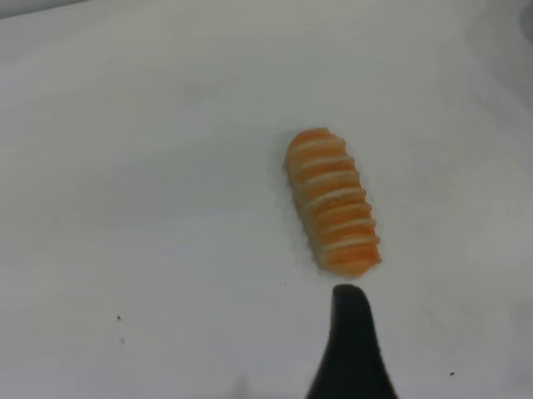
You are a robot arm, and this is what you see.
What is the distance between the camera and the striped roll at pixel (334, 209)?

It's 45.1cm away.

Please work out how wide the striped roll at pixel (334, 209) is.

About 6.5cm across.

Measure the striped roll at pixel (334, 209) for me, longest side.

Probably 14.6cm.

